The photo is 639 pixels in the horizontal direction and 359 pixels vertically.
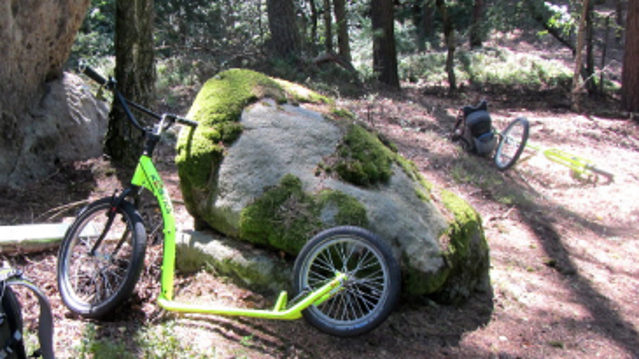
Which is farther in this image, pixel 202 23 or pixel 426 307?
pixel 202 23

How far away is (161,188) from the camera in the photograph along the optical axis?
14.2 ft

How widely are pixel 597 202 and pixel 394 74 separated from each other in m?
6.89

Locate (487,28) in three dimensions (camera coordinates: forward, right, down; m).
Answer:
(17.83, 4.47, -4.02)

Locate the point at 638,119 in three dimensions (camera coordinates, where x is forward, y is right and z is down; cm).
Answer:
(1397, 660, -120)

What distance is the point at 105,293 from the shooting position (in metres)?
4.19

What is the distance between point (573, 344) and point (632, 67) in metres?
11.1

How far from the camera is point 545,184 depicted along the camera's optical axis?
30.2ft

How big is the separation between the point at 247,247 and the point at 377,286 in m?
1.06

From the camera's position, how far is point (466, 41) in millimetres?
21956

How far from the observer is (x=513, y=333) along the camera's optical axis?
483 centimetres

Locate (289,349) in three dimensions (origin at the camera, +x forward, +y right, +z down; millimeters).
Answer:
(4031, -198, 1112)

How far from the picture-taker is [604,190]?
355 inches

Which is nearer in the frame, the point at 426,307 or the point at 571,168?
the point at 426,307

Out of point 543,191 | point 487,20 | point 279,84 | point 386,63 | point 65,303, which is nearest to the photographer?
point 65,303

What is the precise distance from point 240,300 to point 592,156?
786cm

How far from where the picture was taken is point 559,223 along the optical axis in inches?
300

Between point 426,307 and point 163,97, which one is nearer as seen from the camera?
point 426,307

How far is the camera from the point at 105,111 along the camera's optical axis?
783 cm

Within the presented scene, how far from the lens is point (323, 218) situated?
452cm

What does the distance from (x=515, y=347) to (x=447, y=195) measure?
138cm

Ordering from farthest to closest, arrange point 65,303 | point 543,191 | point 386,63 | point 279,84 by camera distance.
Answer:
1. point 386,63
2. point 543,191
3. point 279,84
4. point 65,303

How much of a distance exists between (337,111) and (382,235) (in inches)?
61.7
